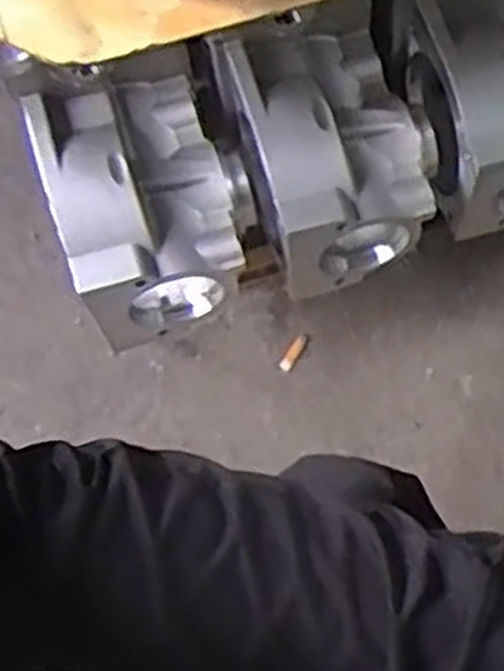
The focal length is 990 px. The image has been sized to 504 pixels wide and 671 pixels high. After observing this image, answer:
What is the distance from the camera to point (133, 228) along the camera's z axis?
77.8cm

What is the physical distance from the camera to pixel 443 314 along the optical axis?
3.391ft

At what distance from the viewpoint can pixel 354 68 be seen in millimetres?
814

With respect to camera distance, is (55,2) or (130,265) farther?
(130,265)

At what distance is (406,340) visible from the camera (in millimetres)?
1030

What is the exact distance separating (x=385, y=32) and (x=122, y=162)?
251mm

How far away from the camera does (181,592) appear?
1.126ft

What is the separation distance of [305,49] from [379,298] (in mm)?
310

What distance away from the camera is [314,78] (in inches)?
34.27

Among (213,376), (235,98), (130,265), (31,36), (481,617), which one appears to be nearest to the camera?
(481,617)

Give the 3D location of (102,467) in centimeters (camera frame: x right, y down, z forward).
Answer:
(-5.2, 4.7, 35.9)

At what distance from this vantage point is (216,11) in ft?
1.99

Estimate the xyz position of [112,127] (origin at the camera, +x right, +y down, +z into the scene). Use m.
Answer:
(-0.108, -0.164, 0.803)

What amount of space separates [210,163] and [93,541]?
0.51 metres

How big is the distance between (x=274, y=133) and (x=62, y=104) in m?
0.17

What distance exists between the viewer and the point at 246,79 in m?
0.81

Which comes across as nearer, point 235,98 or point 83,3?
point 83,3

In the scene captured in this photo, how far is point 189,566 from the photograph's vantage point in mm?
343

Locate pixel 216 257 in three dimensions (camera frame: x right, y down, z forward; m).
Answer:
(-0.027, -0.061, 0.784)

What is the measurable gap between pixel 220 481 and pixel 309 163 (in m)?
0.46

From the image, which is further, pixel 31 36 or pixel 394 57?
pixel 394 57

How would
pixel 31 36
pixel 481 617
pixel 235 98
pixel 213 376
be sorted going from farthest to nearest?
pixel 213 376, pixel 235 98, pixel 31 36, pixel 481 617

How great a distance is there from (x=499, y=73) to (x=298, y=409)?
0.41 meters
